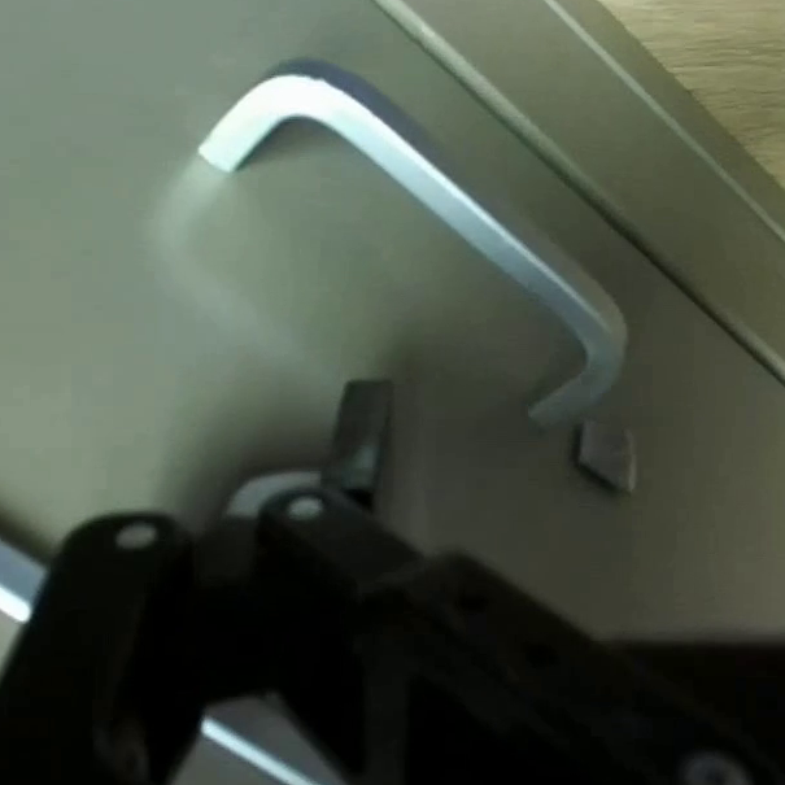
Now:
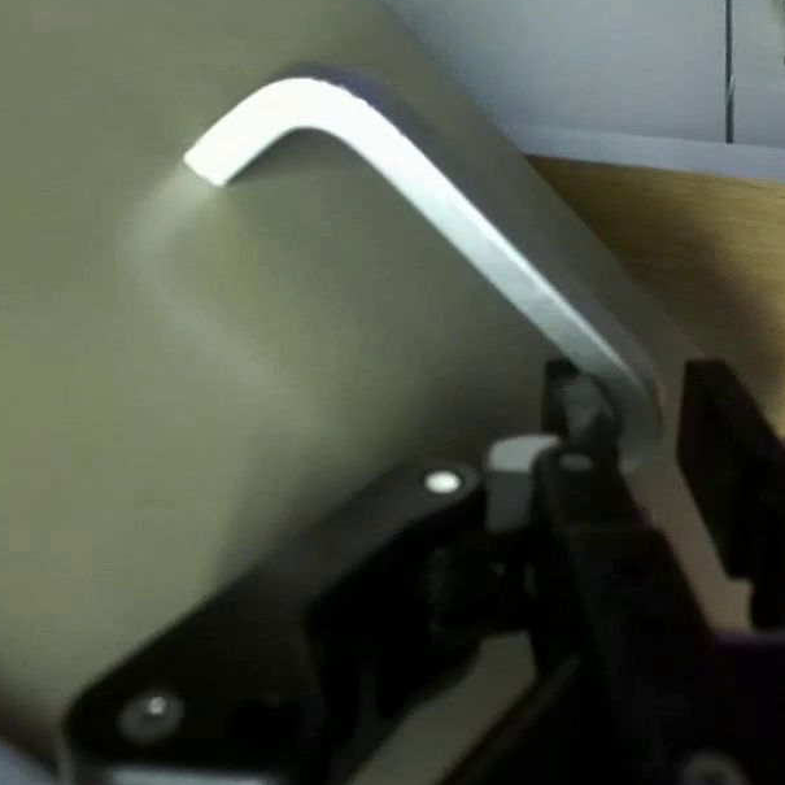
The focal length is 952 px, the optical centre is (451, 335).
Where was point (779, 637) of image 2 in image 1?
on the gripper
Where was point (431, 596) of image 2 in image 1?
on the gripper
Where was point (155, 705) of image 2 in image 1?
on the gripper
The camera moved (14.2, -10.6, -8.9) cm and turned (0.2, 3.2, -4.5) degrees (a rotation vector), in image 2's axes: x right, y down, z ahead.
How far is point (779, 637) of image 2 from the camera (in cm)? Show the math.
Same point in image 1: it moves with the camera, so can't triangulate
Estimated depth: about 9.8 cm
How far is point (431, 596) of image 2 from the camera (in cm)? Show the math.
Same point in image 1: it moves with the camera, so can't triangulate
Estimated depth: about 11.9 cm
